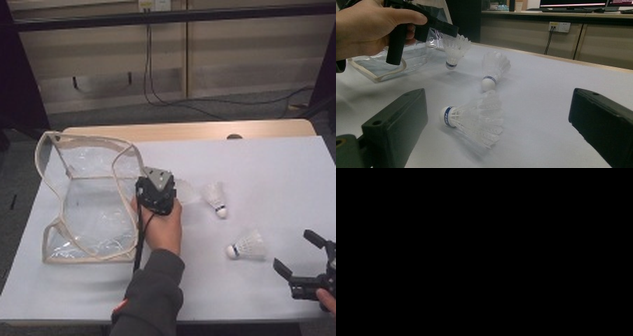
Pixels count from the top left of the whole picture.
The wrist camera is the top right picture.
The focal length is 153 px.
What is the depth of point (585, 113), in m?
0.083
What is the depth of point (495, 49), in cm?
54.7
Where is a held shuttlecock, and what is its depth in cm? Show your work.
Position in the image: (456, 47)
Endpoints: (456, 36), (456, 65)
Size in pixels = 65 - 36 = 29 px
True size ≈ 6.5 cm
Depth = focal length * true size / size in pixels = 153 * 6.5 / 29 = 34.3 cm
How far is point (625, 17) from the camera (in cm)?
109.7
